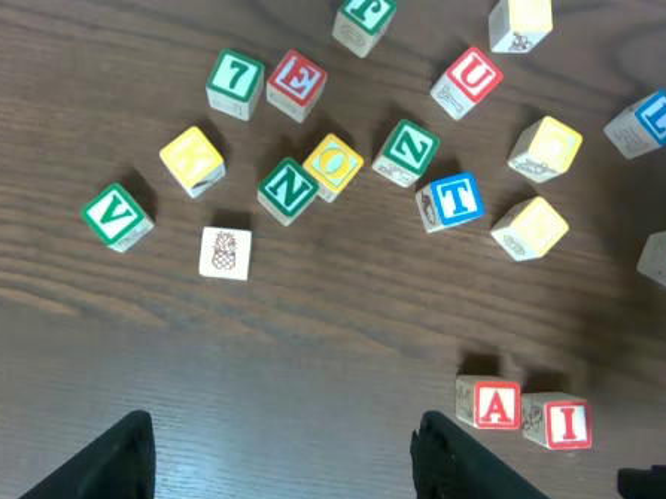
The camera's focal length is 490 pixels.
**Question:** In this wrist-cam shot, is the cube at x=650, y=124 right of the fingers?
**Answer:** Yes.

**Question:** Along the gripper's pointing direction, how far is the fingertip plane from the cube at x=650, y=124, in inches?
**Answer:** 10.5 in in the pointing direction.

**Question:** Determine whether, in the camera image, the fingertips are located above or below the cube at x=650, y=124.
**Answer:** In the camera image, the fingertips are below the cube at x=650, y=124.

